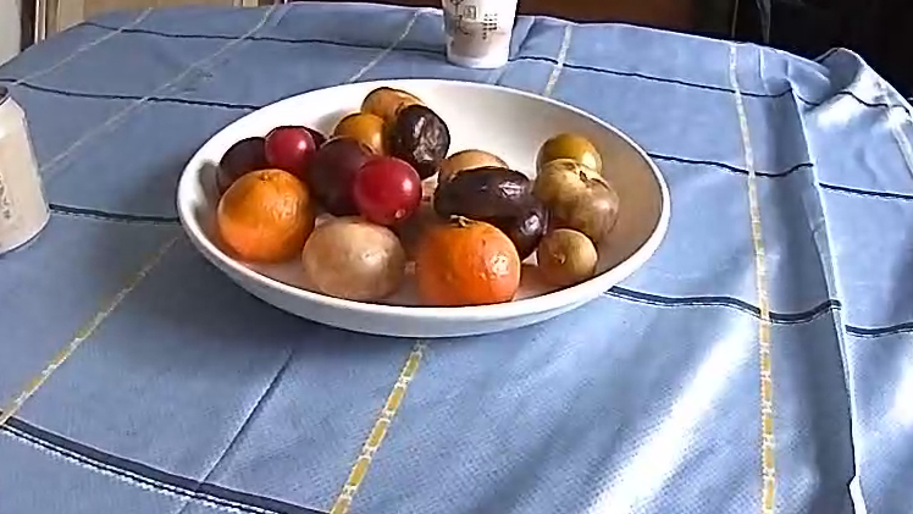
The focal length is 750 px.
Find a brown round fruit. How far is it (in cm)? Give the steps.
Position in the image: (352, 257)
Endpoints: (303, 252), (406, 267)
Span in pixels = √((406 - 303)² + (267 - 252)²) = 104 px
Physical span ≈ 4.6 cm
Distance = focal length · physical span / span in pixels = 750 · 4.6 / 104 = 33.2 cm
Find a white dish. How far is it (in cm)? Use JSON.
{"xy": [494, 119], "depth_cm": 47.7}
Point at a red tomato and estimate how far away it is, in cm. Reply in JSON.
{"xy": [386, 191], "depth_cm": 33.0}
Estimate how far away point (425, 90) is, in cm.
48.4
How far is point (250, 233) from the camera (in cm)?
34.3
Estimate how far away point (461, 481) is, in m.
0.275
